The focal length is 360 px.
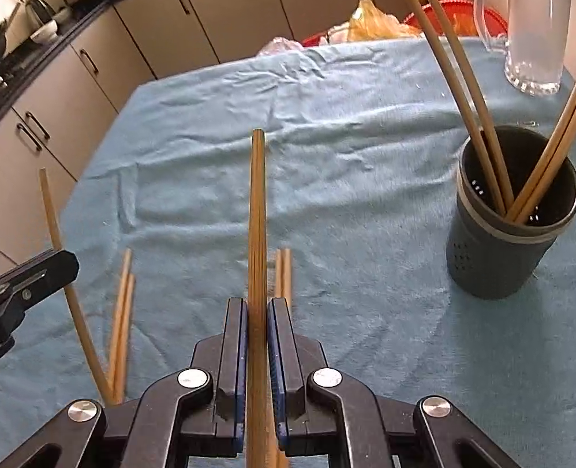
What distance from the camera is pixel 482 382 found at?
8.06 inches

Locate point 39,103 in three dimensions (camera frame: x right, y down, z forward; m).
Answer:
(-0.824, -0.434, 0.913)

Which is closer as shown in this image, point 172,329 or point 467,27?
point 172,329

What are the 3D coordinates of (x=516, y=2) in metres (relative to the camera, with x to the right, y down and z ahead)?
(0.264, -0.248, 0.269)

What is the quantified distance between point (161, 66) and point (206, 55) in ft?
0.824

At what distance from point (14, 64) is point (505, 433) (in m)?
1.730

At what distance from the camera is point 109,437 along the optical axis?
0.061 meters

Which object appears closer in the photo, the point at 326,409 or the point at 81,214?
the point at 326,409

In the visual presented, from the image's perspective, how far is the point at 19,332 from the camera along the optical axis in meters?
0.318

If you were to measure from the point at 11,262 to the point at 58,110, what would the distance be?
560mm

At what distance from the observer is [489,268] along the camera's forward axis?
0.673 ft

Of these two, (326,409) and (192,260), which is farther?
(192,260)

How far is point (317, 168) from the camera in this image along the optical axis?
0.348 meters

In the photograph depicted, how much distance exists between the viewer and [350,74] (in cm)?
42.5

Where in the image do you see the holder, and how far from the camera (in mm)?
(511, 233), 165 mm

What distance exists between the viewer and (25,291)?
0.132 m

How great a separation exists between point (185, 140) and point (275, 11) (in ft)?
3.719

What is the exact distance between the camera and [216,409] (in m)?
0.072

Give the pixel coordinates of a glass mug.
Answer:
[534,37]
